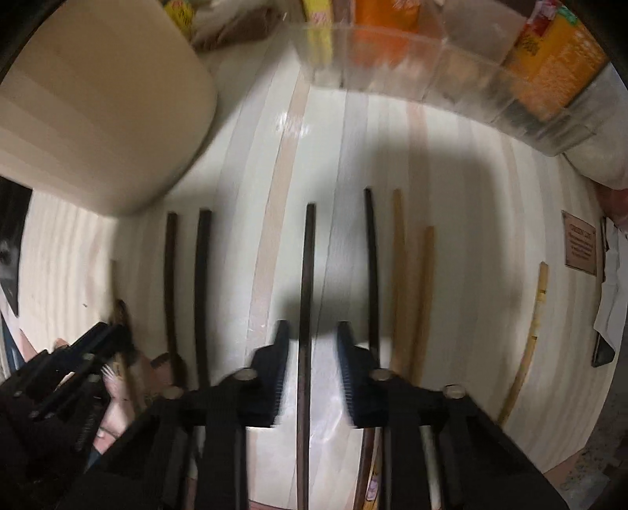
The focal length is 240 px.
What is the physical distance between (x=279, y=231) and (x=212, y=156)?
71 mm

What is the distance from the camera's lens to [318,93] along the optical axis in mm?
134

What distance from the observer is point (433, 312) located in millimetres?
119

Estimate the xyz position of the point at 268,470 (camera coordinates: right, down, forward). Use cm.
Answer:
(-3.1, 13.6, 11.7)

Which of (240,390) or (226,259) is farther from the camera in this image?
(226,259)

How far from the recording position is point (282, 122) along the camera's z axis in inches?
5.28

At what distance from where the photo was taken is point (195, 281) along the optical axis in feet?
0.426

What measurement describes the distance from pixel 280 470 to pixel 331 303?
0.119 meters

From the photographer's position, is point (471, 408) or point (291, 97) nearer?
point (471, 408)

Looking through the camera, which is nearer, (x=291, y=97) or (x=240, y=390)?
(x=240, y=390)

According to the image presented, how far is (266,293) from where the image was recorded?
12.7 cm

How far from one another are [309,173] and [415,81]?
103mm

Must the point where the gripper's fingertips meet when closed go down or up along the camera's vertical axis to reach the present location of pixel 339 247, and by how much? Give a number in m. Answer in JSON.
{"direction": "up", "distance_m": 0.047}

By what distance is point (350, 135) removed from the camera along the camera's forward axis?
130 millimetres

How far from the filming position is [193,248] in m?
0.132

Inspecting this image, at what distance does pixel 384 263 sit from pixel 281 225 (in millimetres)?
58

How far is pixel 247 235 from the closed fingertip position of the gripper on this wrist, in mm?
66

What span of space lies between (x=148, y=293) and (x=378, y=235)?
0.147 m

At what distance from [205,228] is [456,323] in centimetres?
15.4

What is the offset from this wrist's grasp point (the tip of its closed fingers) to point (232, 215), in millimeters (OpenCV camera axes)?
(-48, -66, 2)

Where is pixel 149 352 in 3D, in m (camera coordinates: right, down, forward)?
(-0.109, 0.056, 0.127)

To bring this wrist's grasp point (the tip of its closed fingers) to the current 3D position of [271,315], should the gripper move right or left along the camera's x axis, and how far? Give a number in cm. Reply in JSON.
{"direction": "left", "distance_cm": 2.4}

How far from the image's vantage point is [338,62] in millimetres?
116

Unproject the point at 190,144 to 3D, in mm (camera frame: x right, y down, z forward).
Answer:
(-84, -84, 134)

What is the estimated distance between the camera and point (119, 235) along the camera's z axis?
0.139m
